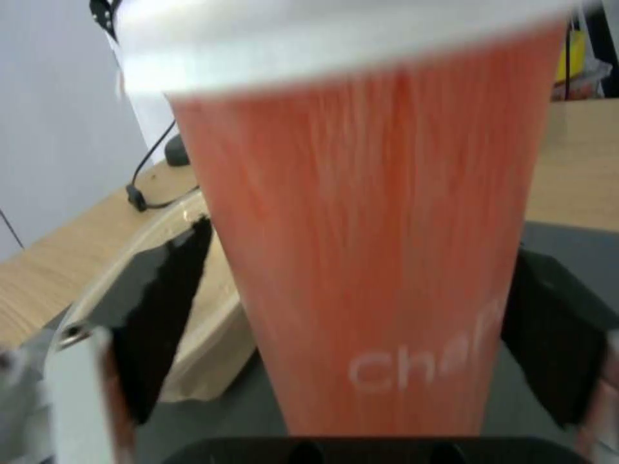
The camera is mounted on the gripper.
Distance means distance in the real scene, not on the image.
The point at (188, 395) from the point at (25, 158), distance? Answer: 94.9 centimetres
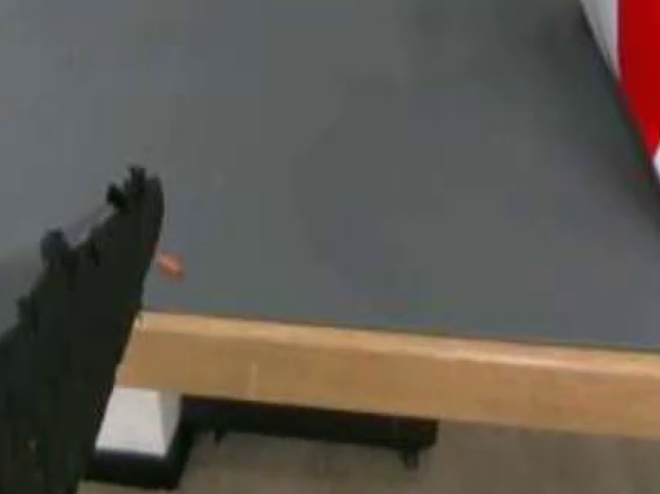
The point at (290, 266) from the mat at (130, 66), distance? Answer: 18.9 centimetres
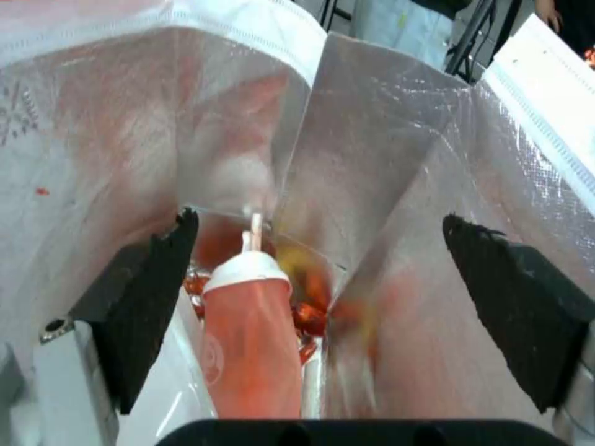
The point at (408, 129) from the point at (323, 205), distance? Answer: 9.2 centimetres
